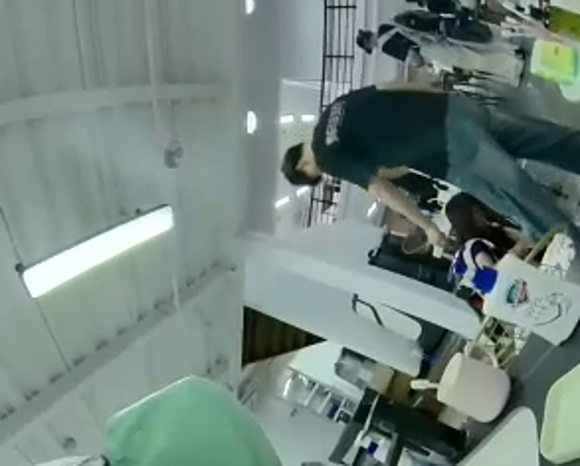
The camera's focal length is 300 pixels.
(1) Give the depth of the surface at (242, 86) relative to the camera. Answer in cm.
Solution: About 274.7 cm.
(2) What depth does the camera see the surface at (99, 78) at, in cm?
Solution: Approximately 169.2 cm.
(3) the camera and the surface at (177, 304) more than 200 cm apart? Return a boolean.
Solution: true
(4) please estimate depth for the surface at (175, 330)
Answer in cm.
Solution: That's 295.8 cm.
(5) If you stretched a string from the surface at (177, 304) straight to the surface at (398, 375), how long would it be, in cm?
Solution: ~249.7 cm
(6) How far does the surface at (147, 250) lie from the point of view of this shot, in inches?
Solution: Somewhere near 94.4 in.
